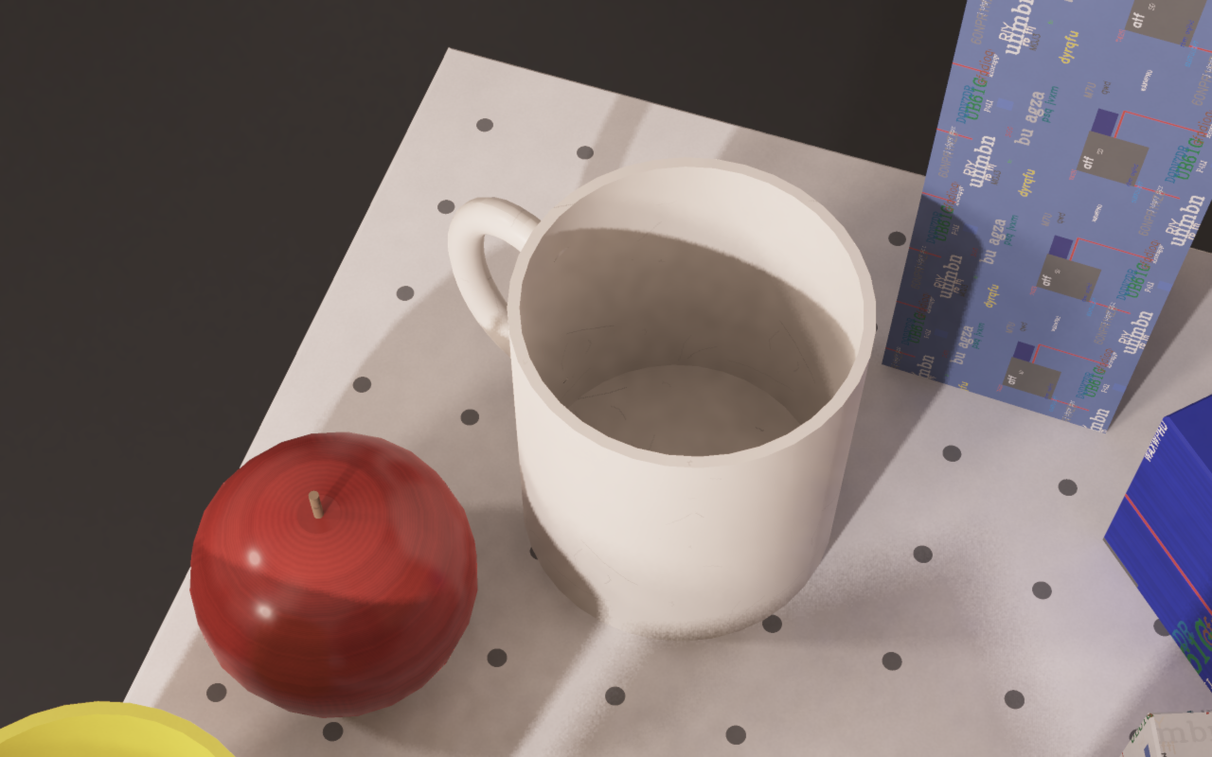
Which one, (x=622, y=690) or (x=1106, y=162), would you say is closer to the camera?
(x=1106, y=162)

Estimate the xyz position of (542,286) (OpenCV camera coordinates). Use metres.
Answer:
(-0.016, -0.024, 0.506)

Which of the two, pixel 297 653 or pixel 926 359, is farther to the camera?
pixel 926 359

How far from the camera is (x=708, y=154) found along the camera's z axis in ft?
2.06

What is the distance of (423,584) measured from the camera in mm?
489

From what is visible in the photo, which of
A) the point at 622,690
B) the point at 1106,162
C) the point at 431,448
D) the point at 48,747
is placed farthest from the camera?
the point at 431,448

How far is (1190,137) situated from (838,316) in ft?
0.33

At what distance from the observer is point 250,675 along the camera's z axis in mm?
493

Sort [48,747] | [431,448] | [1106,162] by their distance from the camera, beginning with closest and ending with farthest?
[48,747], [1106,162], [431,448]

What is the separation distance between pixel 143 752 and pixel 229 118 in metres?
1.00

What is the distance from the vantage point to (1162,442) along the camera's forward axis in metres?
0.50

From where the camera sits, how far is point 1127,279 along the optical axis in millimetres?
513

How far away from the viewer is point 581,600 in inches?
21.36

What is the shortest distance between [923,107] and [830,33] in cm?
9.4

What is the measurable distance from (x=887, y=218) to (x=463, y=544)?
19.2 centimetres

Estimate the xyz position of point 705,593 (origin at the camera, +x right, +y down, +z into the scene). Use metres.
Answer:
(0.026, 0.057, 0.517)

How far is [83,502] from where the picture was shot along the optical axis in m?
1.25

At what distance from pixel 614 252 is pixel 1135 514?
15.9 centimetres

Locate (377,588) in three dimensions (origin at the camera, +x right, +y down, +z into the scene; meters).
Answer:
(-0.056, 0.052, 0.482)

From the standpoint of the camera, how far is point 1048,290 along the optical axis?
0.53 meters

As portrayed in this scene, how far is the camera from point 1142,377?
1.925 ft

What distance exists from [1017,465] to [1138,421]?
0.04m

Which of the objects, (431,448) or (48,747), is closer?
(48,747)
